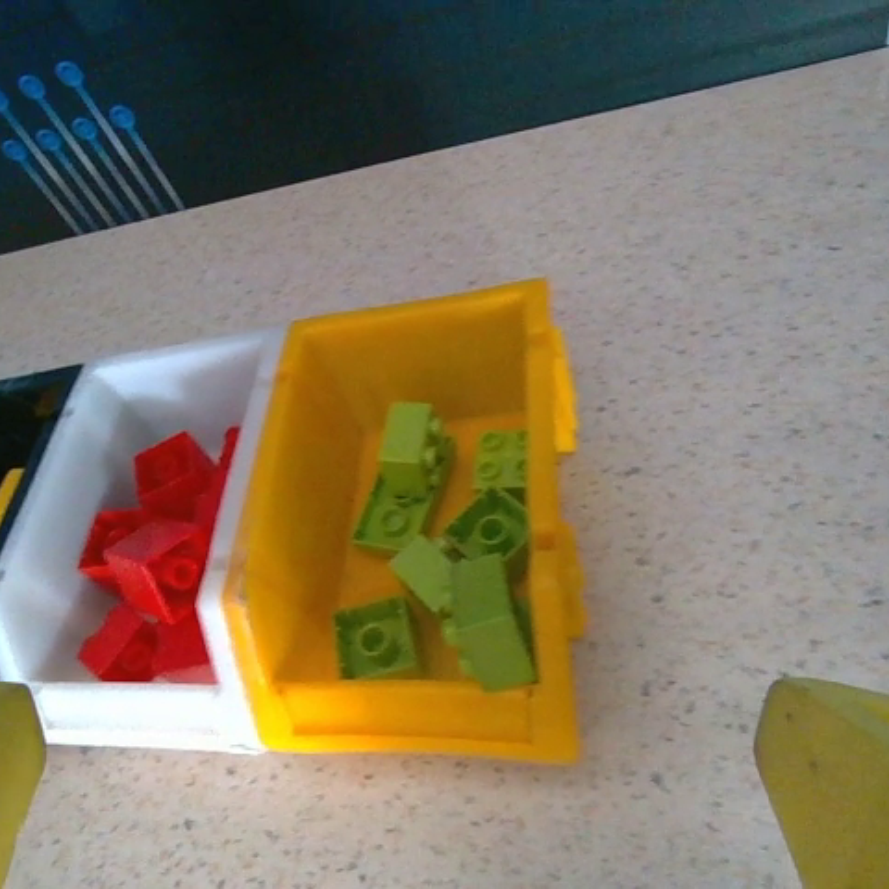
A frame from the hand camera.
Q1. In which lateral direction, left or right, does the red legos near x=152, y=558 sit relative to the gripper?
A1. Left

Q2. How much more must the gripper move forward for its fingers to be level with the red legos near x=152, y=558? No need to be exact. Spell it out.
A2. Eighteen centimetres

